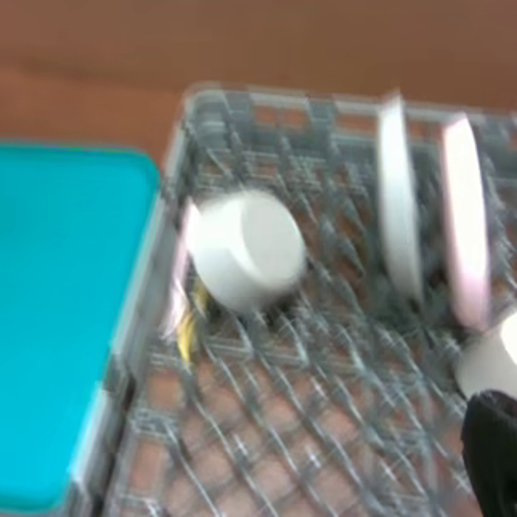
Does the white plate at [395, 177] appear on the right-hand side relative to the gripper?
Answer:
yes
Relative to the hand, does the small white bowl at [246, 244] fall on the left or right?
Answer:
right
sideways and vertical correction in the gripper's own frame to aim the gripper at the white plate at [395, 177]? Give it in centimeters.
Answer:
right: 13.2 centimetres and down: 5.8 centimetres
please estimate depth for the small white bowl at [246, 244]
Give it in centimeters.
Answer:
45.0 centimetres
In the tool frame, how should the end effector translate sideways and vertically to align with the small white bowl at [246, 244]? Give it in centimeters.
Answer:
right: 2.2 centimetres and down: 13.0 centimetres
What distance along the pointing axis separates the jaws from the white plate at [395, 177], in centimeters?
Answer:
30.3 centimetres
